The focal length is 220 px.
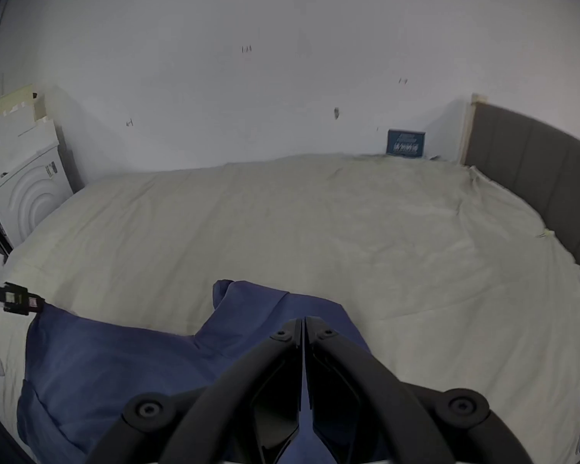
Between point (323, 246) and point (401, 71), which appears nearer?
point (323, 246)

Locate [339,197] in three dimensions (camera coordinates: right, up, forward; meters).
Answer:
(0.125, 0.087, 0.535)

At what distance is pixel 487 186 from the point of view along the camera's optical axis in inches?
19.14

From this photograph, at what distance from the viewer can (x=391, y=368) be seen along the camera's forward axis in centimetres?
21.3

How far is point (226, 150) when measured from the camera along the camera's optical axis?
0.876 m

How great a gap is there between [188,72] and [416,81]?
0.928 meters

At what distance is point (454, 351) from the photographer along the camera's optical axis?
0.672 feet

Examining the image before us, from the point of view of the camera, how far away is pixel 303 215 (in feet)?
1.585

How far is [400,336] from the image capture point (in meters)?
0.243

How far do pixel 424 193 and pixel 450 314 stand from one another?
0.381 meters

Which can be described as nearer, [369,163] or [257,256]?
[257,256]

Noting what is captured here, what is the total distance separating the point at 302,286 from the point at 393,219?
0.856 feet

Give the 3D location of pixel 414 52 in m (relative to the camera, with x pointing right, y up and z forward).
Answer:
(0.470, 0.702, 0.561)

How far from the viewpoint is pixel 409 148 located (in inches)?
31.75

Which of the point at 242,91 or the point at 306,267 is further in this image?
the point at 242,91

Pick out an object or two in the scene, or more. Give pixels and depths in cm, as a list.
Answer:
- raised sleeve (228, 294): 29.3 cm

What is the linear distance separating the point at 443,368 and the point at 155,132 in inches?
48.12

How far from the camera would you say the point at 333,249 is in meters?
0.387
